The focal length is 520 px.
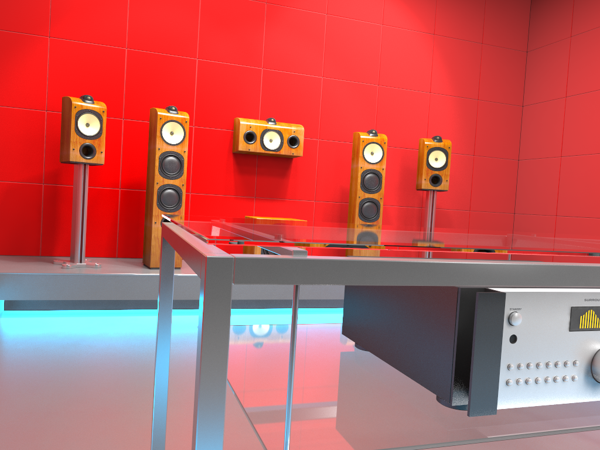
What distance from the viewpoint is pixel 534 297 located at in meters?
0.62

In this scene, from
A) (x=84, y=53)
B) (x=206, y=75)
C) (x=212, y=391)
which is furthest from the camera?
(x=206, y=75)

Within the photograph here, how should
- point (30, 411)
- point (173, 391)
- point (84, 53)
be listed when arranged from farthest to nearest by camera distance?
point (84, 53) > point (173, 391) > point (30, 411)

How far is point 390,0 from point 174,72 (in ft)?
6.26

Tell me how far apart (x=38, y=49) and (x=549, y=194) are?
4146mm

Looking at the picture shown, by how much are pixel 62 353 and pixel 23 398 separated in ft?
1.70

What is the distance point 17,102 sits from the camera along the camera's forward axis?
350 cm

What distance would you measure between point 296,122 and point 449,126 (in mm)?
1422

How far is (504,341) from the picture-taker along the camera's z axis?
2.01 ft

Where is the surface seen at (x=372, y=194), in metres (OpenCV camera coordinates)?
(0.53, -0.22, 3.80)

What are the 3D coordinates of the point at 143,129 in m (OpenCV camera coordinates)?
(-1.13, -0.69, 3.77)

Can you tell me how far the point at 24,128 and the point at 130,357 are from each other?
207cm

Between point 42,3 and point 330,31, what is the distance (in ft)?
6.87

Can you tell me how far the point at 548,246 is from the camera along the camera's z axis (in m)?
0.65

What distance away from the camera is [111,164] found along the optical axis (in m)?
3.71

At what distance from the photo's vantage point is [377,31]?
4.31m

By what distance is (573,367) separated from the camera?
0.65 meters

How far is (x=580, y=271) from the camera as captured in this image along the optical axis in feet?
1.93

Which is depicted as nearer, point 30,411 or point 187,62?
point 30,411

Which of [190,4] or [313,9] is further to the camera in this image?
[313,9]

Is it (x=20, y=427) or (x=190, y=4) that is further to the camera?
(x=190, y=4)

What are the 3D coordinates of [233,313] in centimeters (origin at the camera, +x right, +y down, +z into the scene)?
(-42, 56, 330)

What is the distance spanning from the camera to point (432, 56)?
4.49m
